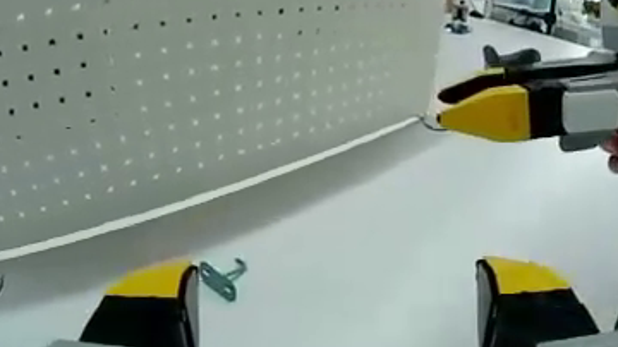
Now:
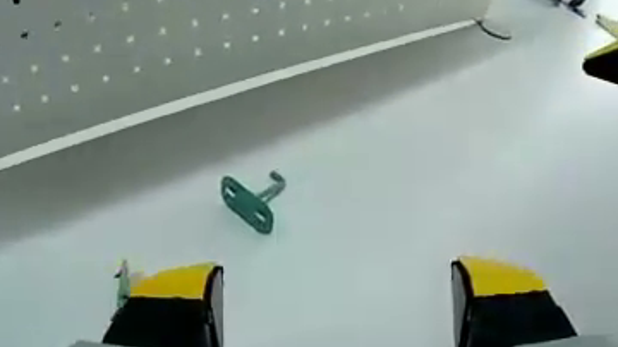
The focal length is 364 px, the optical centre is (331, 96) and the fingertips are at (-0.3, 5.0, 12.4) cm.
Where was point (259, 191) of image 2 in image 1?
[225, 272]
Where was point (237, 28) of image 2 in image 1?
[205, 131]
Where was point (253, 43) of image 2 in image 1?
[219, 142]
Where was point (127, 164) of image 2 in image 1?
[123, 253]
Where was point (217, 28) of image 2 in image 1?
[188, 131]
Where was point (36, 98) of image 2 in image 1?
[56, 201]
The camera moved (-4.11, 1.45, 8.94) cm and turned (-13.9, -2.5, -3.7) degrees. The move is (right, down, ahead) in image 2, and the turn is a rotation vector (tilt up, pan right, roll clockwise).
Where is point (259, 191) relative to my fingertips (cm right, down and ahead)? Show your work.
Match in image 1: (225, 272)
Lens distortion: too large to triangulate
Depth ≈ 23.5 cm
Right of the camera ≈ -4.8 cm
Down from the camera ≈ 6.4 cm
From the fingertips = (right, down, depth) - fingertips = (-4.8, 6.4, 23.5) - (-0.3, 5.0, 12.4) = (-4.5, 1.4, 11.1) cm
Would the fingertips close on that exact spot? no
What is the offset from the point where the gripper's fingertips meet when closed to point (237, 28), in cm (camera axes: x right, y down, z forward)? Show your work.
Match in image 1: (205, 131)
Lens distortion: too large to triangulate
Depth ≈ 28.7 cm
Right of the camera ≈ -7.6 cm
Down from the camera ≈ -5.5 cm
From the fingertips = (right, down, depth) - fingertips = (-7.6, -5.5, 28.7) - (-0.3, 5.0, 12.4) = (-7.3, -10.5, 16.3) cm
Would the fingertips close on that exact spot? no
